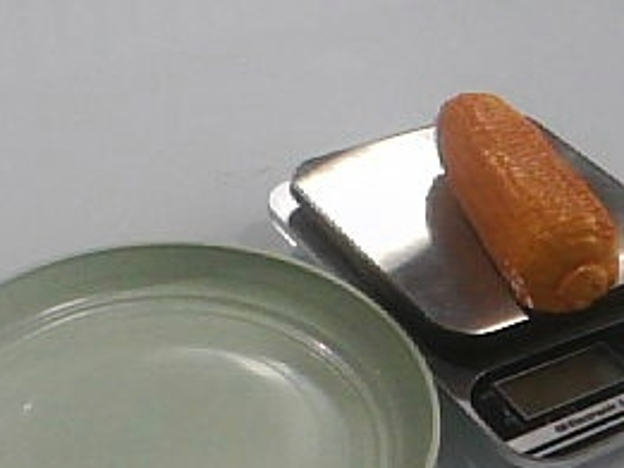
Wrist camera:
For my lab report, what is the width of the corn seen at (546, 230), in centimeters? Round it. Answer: 5
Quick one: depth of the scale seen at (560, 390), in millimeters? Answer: 441
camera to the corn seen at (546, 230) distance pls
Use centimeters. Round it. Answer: 43
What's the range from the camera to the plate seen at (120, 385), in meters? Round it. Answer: 0.46
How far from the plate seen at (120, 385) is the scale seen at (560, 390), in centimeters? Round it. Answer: 17
